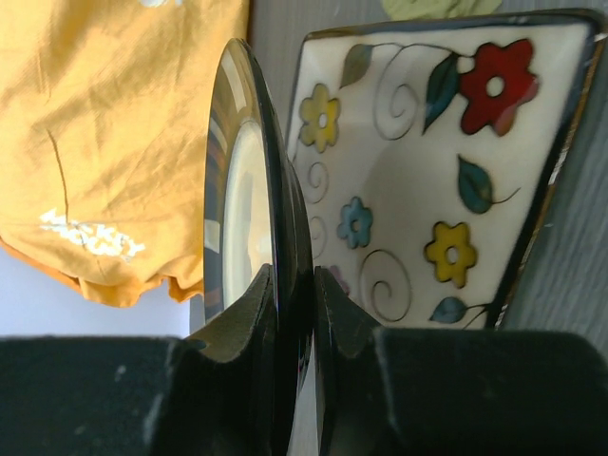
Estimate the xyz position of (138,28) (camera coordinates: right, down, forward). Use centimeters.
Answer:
(-17.0, -20.6, 37.7)

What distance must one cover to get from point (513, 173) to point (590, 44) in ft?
0.17

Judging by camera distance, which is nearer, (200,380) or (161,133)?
(200,380)

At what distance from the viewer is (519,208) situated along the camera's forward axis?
0.15 m

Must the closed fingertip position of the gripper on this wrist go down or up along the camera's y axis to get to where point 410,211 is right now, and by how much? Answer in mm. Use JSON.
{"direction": "up", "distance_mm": 29}

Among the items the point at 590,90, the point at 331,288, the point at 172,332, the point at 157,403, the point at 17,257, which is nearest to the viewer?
the point at 157,403

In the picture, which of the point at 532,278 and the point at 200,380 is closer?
the point at 200,380

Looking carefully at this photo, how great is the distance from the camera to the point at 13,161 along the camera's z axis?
0.42m

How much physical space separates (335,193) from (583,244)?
0.16m

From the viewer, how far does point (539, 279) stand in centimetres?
16.4

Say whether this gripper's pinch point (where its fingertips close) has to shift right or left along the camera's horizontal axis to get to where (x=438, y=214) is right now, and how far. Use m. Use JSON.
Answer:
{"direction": "right", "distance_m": 0.074}

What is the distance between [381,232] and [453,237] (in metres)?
0.05

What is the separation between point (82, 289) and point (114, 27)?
35.9cm

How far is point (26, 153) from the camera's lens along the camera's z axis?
0.41 meters

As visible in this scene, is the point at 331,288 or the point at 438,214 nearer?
the point at 331,288

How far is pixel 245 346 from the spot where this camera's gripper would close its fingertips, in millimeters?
79

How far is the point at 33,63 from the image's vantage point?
0.37 metres

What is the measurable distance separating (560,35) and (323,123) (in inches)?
6.44

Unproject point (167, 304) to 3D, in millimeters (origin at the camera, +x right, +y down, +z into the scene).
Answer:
(-264, 143, 716)

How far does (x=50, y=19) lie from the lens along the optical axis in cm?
35.7

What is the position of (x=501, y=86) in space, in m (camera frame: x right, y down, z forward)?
(0.085, -0.062, 0.160)

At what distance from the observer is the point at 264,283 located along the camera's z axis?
0.398 ft

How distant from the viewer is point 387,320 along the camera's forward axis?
23.4cm

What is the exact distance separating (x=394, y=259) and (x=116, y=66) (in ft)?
1.13

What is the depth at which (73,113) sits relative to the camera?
0.40 metres

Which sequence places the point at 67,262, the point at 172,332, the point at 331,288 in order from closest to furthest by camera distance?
1. the point at 331,288
2. the point at 67,262
3. the point at 172,332

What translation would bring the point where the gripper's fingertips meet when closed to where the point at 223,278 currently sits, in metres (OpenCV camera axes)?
(-0.054, 0.016, 0.115)
